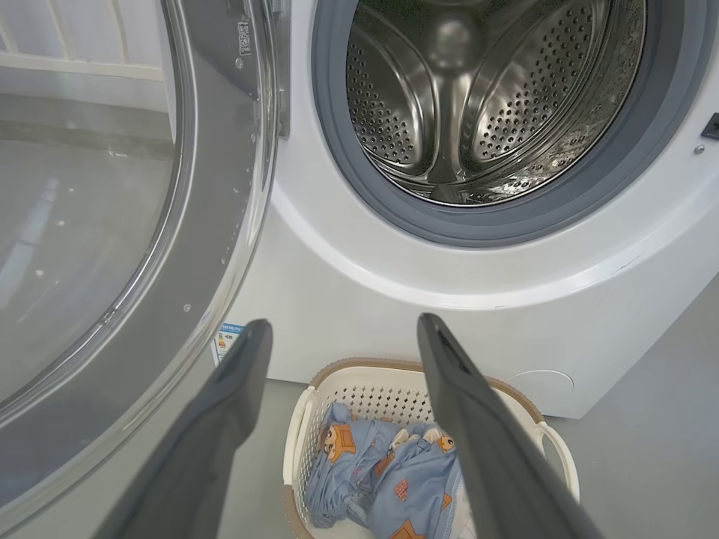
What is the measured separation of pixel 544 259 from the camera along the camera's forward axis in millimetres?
401

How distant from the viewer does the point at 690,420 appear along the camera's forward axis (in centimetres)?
60.6

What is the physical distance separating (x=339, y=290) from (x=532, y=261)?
21.4 centimetres

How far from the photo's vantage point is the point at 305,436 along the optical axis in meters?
0.399

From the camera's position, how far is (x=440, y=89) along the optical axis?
0.557 metres

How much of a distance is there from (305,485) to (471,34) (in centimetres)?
60.8

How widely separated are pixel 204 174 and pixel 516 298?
0.352m

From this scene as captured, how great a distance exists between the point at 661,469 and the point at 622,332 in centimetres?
27.2

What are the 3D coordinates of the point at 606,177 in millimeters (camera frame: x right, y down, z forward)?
(235, -88, 347)

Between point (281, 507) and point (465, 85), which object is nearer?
point (281, 507)

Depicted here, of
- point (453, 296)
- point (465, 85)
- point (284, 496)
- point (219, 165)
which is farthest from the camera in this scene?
point (465, 85)

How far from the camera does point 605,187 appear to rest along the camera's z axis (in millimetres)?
347

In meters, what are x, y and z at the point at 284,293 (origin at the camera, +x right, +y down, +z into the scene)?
(-0.086, 0.029, 0.427)

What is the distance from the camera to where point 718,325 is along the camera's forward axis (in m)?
0.818

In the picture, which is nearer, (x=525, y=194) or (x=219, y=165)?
(x=219, y=165)

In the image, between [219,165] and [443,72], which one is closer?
[219,165]

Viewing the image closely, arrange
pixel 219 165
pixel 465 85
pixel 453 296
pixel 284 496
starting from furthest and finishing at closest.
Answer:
pixel 465 85, pixel 453 296, pixel 284 496, pixel 219 165

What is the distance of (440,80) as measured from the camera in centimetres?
54.9

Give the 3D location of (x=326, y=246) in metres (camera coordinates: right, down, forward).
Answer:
(-0.036, -0.024, 0.395)

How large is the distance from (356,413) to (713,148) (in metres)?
0.472

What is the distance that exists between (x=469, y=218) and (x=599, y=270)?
150 mm

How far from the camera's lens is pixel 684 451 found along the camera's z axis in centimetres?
55.9

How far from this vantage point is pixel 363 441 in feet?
1.419
